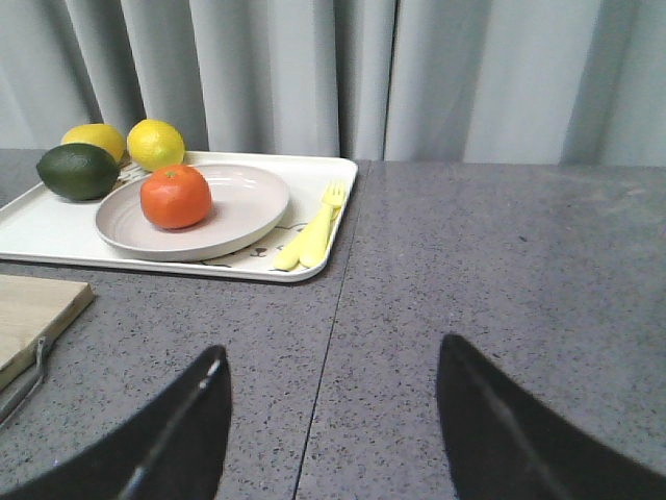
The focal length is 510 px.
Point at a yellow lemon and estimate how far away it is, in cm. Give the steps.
Position in the image: (156, 145)
Opposite edges: (128, 151), (181, 135)
Span in pixels = √((181 - 128)² + (151 - 135)²) = 55 px
True span ≈ 6.6 cm
Distance from the camera = focal length × true span / span in pixels = 510 × 6.6 / 55 = 61.2 cm
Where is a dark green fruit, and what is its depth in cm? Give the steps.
Position in the image: (77, 171)
Opposite edges: (64, 196), (90, 145)
Span in pixels = √((90 - 64)² + (196 - 145)²) = 57 px
True span ≈ 6.5 cm
Distance from the camera = focal length × true span / span in pixels = 510 × 6.5 / 57 = 58.2 cm
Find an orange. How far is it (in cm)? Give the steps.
Position in the image: (177, 200)
Opposite edges: (140, 204), (209, 189)
Span in pixels = √((209 - 140)² + (204 - 189)²) = 71 px
True span ≈ 6.9 cm
Distance from the camera = focal length × true span / span in pixels = 510 × 6.9 / 71 = 49.6 cm
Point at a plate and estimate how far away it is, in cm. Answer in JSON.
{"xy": [251, 197], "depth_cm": 60.3}
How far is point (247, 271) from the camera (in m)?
0.454
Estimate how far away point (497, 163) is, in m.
0.682
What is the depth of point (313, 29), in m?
0.621
